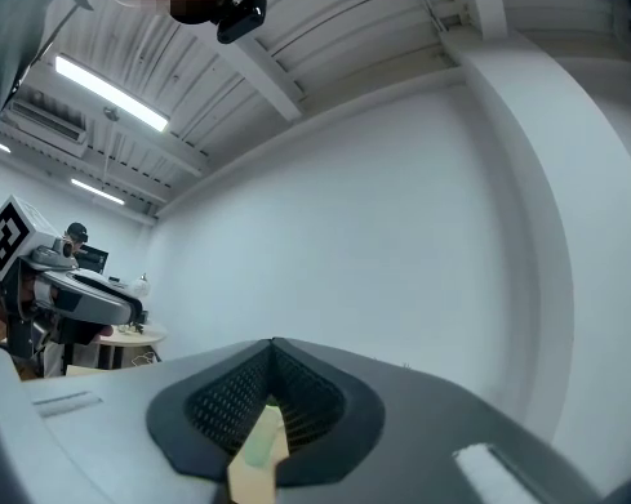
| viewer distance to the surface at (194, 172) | 236 centimeters. |
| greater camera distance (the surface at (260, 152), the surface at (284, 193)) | The surface at (260, 152). |
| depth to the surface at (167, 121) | 115 centimeters. |
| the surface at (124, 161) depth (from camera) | 237 centimeters. |
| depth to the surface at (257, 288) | 135 centimeters. |
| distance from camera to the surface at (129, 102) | 85 centimeters. |
